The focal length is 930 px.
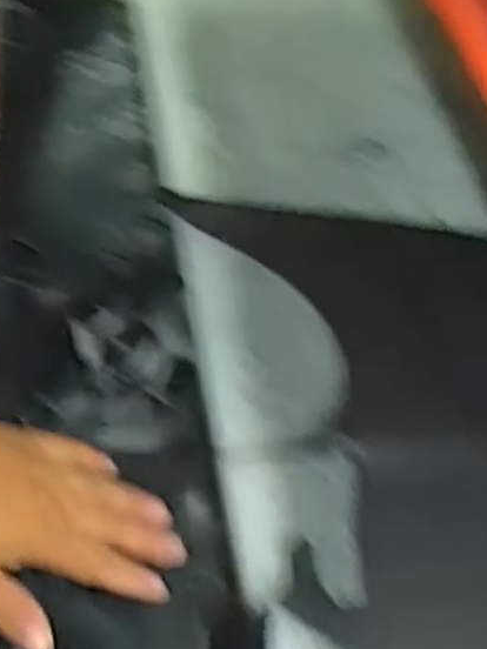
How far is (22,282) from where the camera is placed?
0.626 metres

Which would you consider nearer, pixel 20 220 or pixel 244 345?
pixel 244 345

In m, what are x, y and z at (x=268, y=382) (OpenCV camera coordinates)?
(0.015, 0.036, 0.577)

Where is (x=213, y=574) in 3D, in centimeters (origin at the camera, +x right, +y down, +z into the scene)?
(-1.8, 14.3, 53.3)

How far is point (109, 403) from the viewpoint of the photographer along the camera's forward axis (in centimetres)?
58.3

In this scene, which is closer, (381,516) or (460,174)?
(381,516)

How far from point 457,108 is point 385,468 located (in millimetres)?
324

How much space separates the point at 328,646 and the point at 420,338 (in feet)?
0.692

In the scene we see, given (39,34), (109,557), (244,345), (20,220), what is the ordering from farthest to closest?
(39,34) → (20,220) → (244,345) → (109,557)

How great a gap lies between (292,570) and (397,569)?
0.058 metres

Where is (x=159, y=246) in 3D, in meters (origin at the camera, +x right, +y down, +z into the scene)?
(-0.062, -0.058, 0.685)

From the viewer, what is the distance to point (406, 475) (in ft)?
1.818

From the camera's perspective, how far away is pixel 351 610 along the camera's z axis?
0.504 meters

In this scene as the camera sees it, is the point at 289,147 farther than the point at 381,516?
Yes

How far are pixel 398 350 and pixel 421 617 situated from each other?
17.0 centimetres

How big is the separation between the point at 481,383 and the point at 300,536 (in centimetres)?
15.2

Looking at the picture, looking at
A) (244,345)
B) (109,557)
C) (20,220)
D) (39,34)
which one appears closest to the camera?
(109,557)

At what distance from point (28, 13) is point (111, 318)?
331 millimetres

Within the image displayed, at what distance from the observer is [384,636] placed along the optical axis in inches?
19.55

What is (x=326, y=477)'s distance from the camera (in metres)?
0.545

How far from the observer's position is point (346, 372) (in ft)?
1.943

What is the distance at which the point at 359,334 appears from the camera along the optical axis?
0.610 meters

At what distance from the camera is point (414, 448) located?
56.4cm
